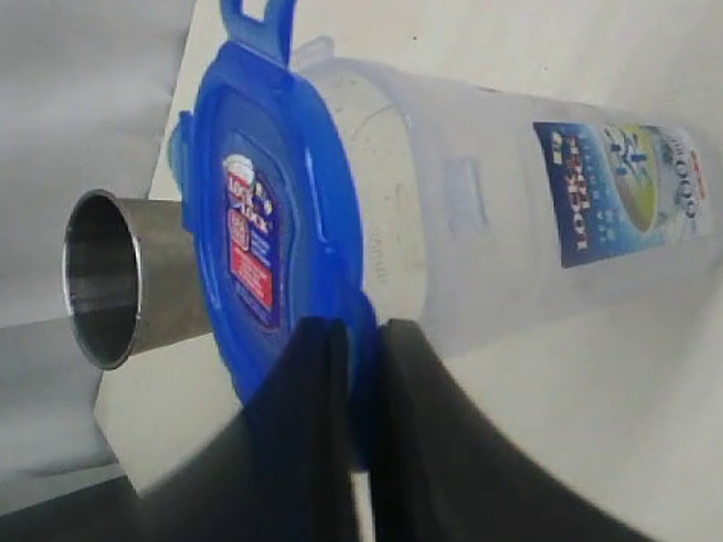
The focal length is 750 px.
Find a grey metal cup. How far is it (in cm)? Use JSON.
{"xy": [109, 283], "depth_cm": 41.9}
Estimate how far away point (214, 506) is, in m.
0.064
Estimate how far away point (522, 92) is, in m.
0.335
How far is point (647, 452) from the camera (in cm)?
29.8
